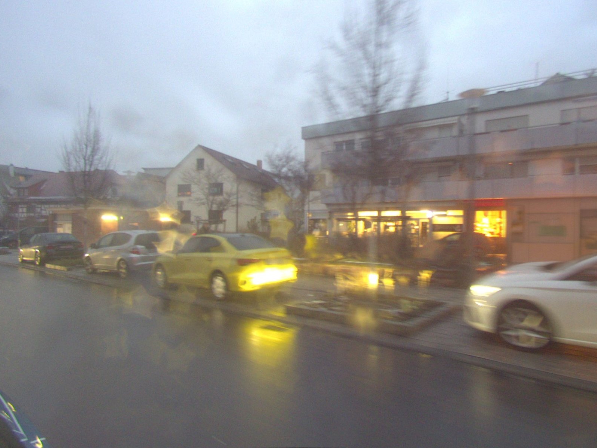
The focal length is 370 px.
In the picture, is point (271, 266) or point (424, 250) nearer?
point (271, 266)

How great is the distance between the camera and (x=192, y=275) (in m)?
8.67

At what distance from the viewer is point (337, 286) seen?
1045 cm

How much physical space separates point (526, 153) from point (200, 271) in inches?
879

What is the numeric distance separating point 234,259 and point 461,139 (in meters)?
20.8

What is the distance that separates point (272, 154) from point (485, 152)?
15.8 m

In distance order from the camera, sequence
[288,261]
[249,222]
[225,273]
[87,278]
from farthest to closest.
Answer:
[249,222] > [87,278] > [288,261] > [225,273]

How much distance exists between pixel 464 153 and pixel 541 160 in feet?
14.4

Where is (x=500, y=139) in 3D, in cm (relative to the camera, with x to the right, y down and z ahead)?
(1234, -498, 2254)

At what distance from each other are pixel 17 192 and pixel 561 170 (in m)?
83.5

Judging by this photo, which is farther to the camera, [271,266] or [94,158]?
[94,158]

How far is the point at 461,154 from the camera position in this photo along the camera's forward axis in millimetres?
23827

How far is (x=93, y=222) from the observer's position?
2287 centimetres

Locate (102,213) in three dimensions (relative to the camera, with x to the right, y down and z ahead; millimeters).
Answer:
(-12182, -624, 23318)

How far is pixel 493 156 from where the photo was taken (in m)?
23.8

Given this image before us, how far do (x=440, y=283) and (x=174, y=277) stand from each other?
6609 mm

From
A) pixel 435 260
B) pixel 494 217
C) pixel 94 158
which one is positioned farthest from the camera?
pixel 494 217

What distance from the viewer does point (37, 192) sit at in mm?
59384

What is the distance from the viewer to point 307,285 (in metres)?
10.6

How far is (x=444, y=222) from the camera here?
85.1ft

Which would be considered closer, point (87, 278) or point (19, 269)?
point (87, 278)

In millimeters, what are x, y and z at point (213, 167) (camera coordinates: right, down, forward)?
(-8472, -5537, 37392)

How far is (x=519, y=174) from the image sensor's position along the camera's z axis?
913 inches
